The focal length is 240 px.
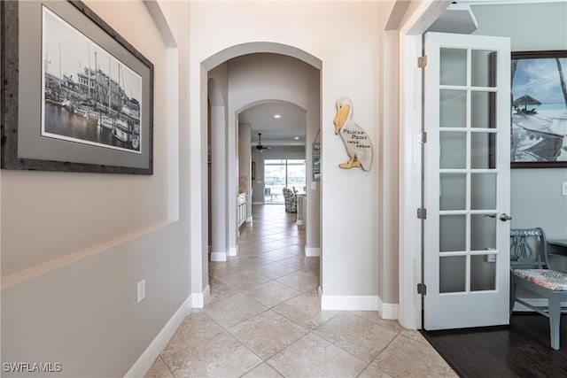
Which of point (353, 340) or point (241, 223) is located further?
point (241, 223)

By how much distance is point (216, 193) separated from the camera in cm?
360

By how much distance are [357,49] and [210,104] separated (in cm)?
224

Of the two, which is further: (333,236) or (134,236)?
(333,236)

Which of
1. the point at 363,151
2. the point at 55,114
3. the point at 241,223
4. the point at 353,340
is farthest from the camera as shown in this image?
the point at 241,223

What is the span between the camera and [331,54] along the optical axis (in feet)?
7.24

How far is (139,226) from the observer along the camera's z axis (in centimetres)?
158

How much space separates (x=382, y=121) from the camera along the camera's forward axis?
2.11 metres

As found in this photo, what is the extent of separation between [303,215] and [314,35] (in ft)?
15.4

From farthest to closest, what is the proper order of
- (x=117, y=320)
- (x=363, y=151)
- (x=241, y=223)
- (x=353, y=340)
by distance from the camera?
(x=241, y=223), (x=363, y=151), (x=353, y=340), (x=117, y=320)

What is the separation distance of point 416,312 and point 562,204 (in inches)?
67.9

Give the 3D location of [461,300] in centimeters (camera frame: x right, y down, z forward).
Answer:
(144, 90, 195)

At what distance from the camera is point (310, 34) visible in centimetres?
222

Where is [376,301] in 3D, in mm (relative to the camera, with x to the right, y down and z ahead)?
(859, 1034, 2213)

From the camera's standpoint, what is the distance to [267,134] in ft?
30.0

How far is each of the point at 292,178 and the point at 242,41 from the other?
35.6ft

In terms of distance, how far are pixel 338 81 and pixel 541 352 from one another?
8.35ft

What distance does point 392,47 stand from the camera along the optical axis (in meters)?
2.06

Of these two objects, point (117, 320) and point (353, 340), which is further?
point (353, 340)

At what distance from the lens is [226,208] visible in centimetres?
374

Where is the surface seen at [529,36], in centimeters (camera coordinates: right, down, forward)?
(228, -141, 223)

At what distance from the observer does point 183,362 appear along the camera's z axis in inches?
61.9

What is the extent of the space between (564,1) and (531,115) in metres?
1.07
